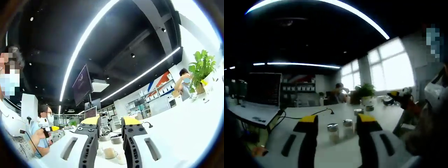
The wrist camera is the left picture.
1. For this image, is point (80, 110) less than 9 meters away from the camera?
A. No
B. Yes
B
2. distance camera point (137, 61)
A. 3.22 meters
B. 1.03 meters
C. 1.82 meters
A
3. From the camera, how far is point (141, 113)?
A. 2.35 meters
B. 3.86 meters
B
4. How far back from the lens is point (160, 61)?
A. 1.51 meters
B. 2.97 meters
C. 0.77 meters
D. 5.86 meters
B
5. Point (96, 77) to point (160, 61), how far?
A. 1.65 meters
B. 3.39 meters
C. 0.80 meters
B
